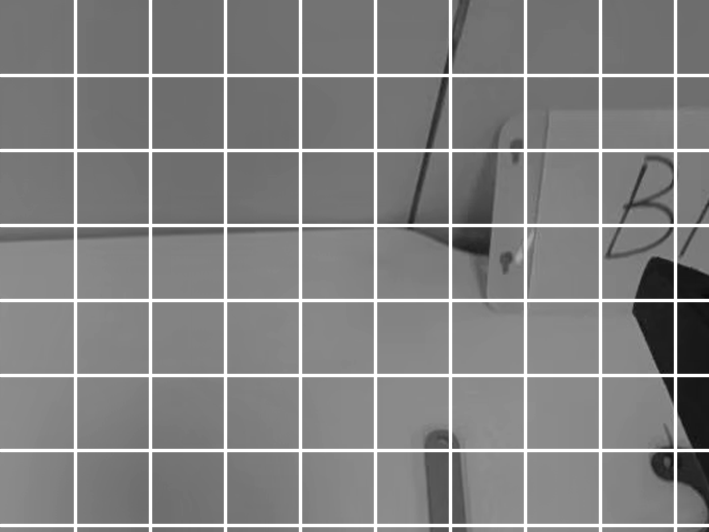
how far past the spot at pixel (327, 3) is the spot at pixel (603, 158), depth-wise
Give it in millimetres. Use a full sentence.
Depth-wise, the spot at pixel (603, 158) exceeds the spot at pixel (327, 3) by 83mm.
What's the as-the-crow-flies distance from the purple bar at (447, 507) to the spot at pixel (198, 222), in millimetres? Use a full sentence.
Between the purple bar at (447, 507) and the spot at pixel (198, 222), the distance is 234mm.
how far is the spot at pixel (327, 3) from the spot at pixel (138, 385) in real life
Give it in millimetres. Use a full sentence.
In the real scene, the spot at pixel (138, 385) and the spot at pixel (327, 3) are separated by 234mm, point to point.
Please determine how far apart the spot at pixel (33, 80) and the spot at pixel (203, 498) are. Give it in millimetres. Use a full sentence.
distance from the spot at pixel (33, 80) to the spot at pixel (203, 498) is roughly 241mm
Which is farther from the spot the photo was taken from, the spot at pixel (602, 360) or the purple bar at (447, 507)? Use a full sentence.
Checking the spot at pixel (602, 360) against the purple bar at (447, 507), the farther from the camera turns out to be the spot at pixel (602, 360).
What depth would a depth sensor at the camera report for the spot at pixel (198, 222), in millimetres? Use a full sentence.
Judging by eye, the spot at pixel (198, 222) is 545mm from the camera.
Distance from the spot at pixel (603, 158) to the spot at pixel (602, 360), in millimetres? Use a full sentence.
Going straight from the spot at pixel (602, 360) to the spot at pixel (603, 158) covers 117mm.
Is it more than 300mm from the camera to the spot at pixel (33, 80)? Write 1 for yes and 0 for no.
1
